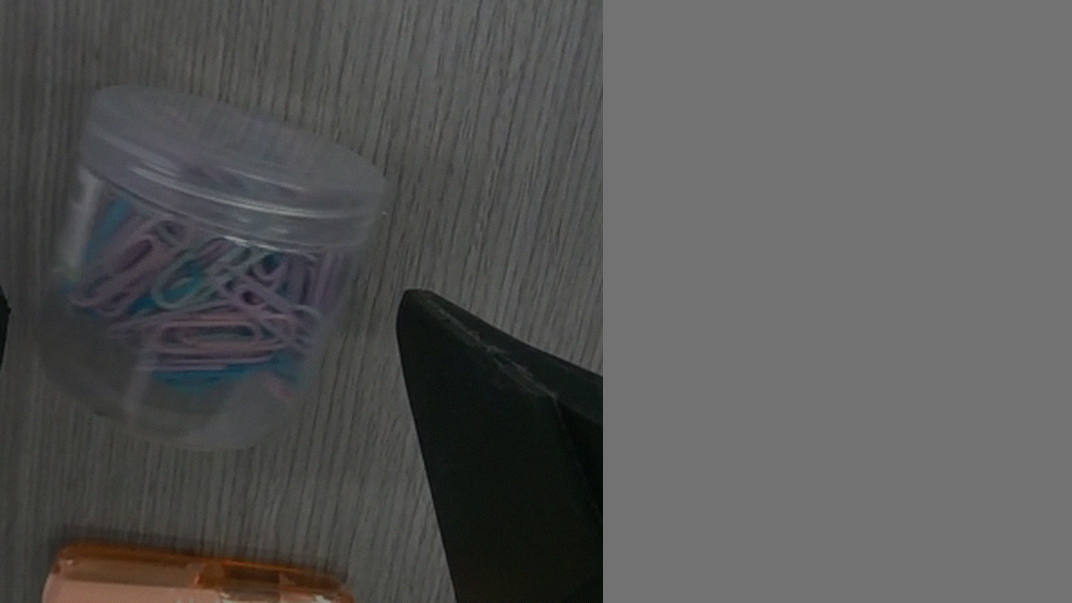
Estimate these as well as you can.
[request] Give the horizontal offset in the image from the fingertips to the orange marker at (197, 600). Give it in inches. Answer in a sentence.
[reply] Compared with the fingertips, the orange marker at (197, 600) sits off to the side by 0.2 inches left.
